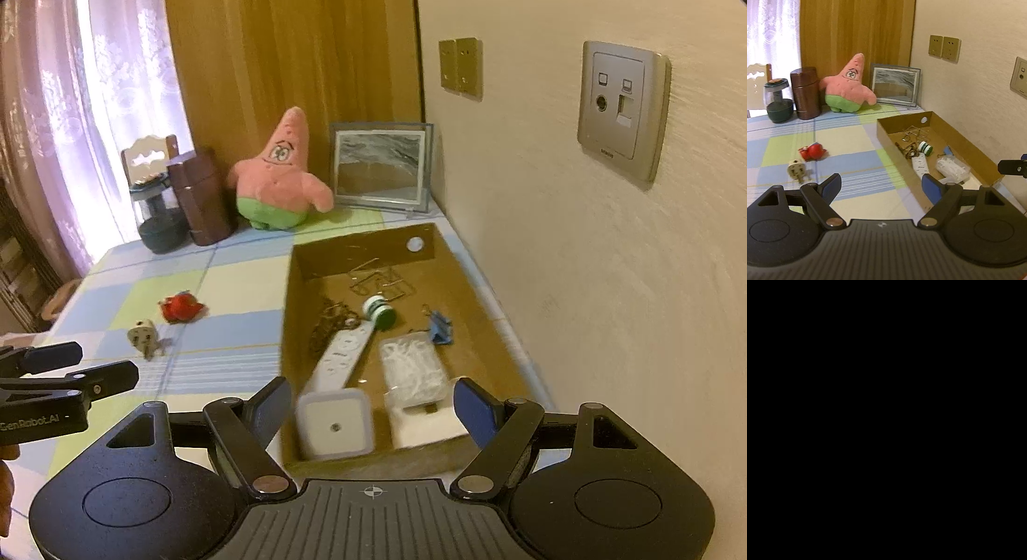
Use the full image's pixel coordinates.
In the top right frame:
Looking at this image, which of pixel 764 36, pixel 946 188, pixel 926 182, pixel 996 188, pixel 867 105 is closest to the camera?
pixel 946 188

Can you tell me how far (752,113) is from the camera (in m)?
1.04

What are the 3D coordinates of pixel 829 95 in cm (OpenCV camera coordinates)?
(-21.8, -17.1, 57.3)

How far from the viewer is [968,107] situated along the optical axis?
0.47m

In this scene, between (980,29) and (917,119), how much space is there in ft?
1.23

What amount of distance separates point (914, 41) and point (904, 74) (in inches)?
7.27

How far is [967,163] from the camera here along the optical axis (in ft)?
1.42

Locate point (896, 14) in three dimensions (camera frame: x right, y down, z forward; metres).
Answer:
(0.048, -0.554, 0.553)

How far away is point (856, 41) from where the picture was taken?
22.53 inches

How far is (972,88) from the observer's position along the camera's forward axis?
0.44m

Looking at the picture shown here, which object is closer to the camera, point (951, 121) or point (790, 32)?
point (951, 121)

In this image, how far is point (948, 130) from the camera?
0.49 m

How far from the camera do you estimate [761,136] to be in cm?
45.7

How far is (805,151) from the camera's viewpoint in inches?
15.30

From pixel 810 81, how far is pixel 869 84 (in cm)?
26.9

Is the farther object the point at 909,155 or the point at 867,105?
the point at 867,105

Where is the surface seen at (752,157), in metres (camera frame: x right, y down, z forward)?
(-0.418, 0.059, 0.373)

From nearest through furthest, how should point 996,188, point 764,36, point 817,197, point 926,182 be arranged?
point 817,197, point 926,182, point 996,188, point 764,36

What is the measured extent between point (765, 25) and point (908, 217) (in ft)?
5.42

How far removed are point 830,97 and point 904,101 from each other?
0.31m

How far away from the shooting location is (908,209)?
0.32 meters

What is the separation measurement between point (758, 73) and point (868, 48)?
95.7cm

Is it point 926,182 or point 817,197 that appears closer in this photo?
point 817,197
